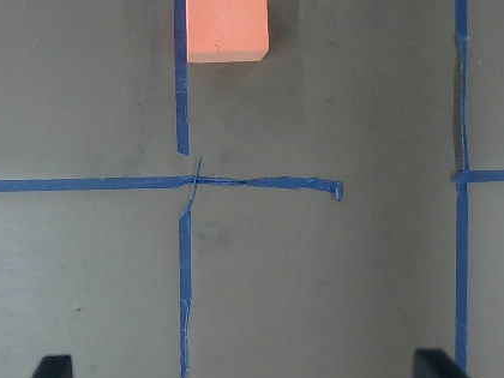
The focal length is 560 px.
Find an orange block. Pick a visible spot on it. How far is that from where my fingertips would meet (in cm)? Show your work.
Where the fingertips would meet: pixel (239, 366), depth ~ 16.0 cm
Orange block: pixel (226, 1), depth ~ 41.5 cm
Forward = object depth - fingertip depth = 41.5 - 16.0 = 25.5 cm
Right of the fingertips ~ 1.0 cm
Down from the fingertips ~ -18.0 cm
Distance = sqrt(forward**2 + right**2 + down**2) = sqrt(25.5**2 + 1.0**2 + (-18.0)**2) = 31.2 cm
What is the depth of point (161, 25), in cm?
47.4
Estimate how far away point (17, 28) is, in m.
0.47
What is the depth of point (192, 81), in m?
0.48
